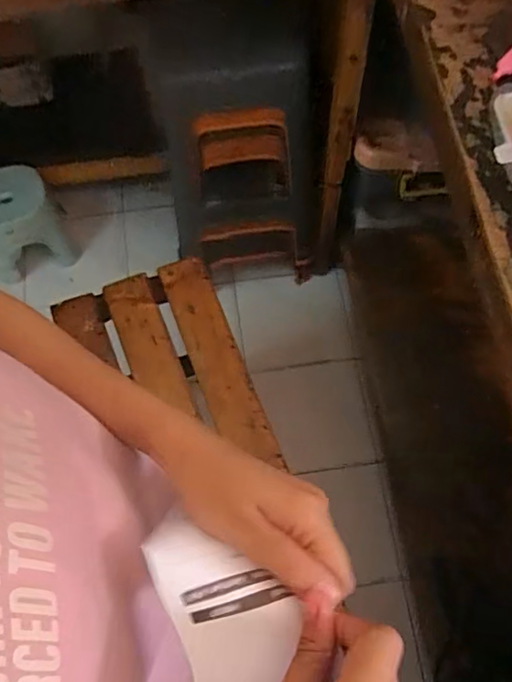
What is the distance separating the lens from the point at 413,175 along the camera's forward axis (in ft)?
4.174

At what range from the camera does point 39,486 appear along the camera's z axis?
0.710 ft

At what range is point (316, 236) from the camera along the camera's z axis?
1493 millimetres

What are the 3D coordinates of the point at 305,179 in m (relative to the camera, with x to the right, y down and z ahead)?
(0.119, -0.333, 1.402)

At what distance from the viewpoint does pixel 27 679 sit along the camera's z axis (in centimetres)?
17.6

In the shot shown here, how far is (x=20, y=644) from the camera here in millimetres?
182

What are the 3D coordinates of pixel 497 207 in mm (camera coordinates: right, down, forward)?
(295, -140, 708)

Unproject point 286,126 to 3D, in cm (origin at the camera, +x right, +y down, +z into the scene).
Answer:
(6.7, -40.7, 128.7)

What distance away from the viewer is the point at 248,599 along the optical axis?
9.12 inches

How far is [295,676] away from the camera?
0.666 feet

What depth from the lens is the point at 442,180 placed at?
124.6 cm

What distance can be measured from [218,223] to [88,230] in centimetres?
57.2

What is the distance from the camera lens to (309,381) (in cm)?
150.7
